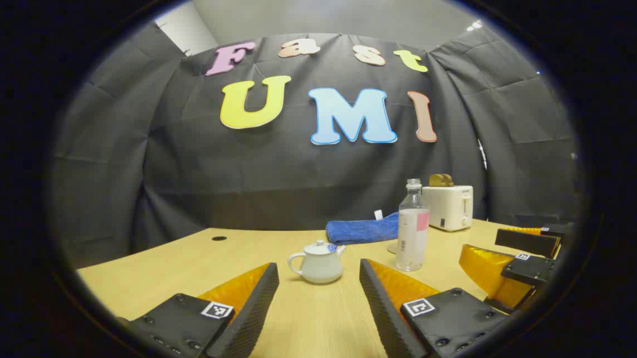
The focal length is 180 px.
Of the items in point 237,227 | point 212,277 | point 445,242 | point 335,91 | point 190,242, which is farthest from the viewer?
point 335,91

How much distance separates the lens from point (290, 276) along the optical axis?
0.314 metres

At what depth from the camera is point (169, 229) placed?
0.583m

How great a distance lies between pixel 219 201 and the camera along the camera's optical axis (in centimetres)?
65.4

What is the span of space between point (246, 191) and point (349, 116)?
56.5 cm

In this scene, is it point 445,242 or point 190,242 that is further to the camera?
point 190,242

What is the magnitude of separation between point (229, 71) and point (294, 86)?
41.3cm

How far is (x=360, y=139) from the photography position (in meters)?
0.722

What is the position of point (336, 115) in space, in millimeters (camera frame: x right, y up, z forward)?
(80, 315, 729)

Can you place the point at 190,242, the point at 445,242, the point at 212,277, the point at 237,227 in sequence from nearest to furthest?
the point at 212,277
the point at 445,242
the point at 190,242
the point at 237,227

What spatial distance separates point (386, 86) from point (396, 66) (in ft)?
0.794

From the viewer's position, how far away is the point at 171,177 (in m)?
0.637

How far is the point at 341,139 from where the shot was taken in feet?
2.353

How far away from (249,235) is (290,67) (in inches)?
36.50

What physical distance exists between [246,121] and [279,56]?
506 mm

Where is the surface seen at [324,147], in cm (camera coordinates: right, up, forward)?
(2.3, 14.6, 70.8)

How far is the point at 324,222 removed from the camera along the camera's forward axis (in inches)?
26.74

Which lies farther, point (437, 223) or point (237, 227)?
point (237, 227)

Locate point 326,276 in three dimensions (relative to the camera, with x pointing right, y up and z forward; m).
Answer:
(0.014, -0.192, 0.266)

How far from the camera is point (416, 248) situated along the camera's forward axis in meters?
0.277

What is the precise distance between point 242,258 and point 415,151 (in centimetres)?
83.9

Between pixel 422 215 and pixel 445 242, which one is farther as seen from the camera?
pixel 445 242

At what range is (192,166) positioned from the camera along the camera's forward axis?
654 millimetres
